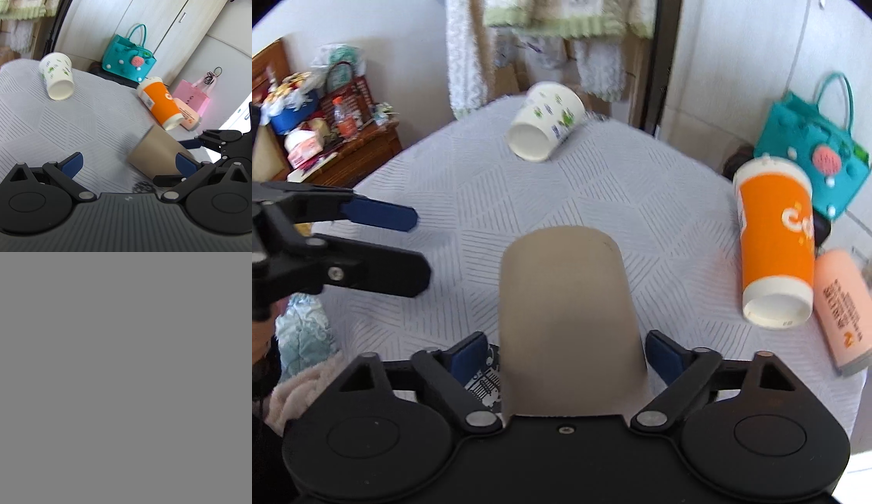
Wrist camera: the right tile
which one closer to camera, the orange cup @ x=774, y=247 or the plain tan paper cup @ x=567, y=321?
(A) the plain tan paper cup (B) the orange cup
A
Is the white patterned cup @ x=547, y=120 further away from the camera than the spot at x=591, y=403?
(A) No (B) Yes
B
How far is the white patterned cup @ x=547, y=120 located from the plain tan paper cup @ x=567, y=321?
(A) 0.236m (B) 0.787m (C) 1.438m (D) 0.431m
A
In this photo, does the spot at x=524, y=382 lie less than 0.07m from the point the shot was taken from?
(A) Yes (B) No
B
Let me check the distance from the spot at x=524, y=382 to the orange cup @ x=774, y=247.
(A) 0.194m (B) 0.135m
A
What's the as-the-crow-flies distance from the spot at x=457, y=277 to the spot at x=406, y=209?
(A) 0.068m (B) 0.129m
A
